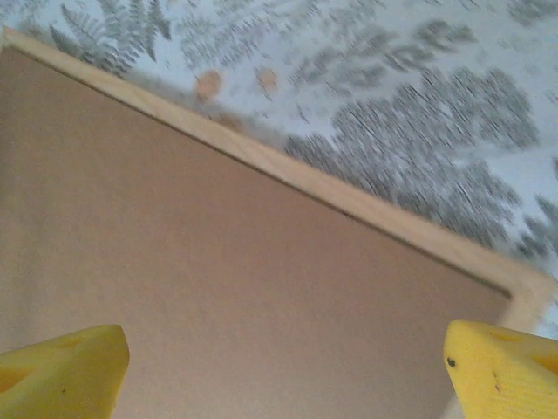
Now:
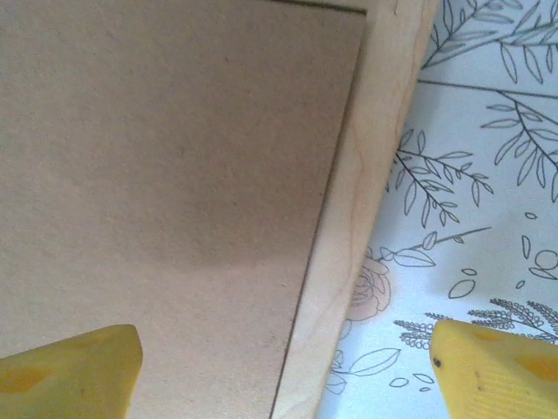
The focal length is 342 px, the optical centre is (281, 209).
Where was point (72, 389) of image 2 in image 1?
on the gripper
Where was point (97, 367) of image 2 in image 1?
on the gripper
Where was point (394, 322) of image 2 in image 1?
out of view
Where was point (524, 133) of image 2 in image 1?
out of view
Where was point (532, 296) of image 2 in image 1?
out of view
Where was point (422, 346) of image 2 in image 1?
out of view
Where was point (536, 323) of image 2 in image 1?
out of view
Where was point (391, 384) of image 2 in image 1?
out of view
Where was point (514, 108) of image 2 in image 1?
out of view
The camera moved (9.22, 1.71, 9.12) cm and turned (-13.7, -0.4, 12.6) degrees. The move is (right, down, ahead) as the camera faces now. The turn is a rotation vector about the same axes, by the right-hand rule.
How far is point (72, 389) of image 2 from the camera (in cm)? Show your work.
Same point in image 1: it moves with the camera, so can't triangulate
Estimated depth ≈ 6.6 cm
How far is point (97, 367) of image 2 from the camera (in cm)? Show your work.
Same point in image 1: it moves with the camera, so can't triangulate
Estimated depth ≈ 7.4 cm
